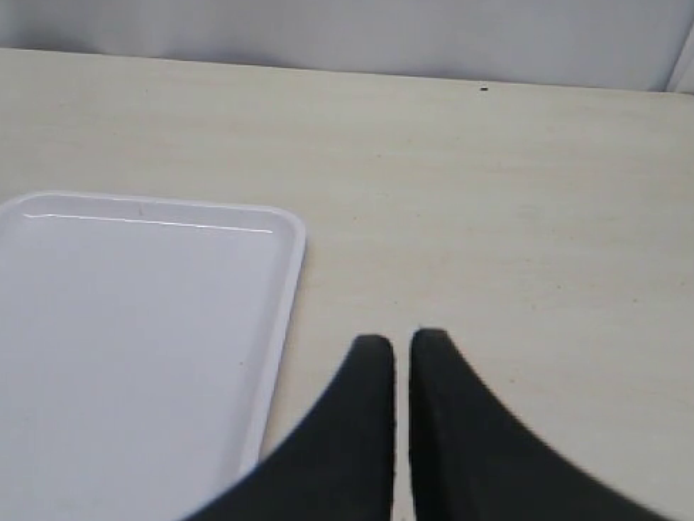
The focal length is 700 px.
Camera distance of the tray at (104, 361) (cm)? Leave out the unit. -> 37.2
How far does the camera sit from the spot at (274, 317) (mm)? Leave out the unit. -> 394
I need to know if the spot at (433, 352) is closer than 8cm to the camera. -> No.
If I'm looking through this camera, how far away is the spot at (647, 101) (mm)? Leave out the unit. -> 634
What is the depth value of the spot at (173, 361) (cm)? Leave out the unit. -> 37.3
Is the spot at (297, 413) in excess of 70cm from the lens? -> No.
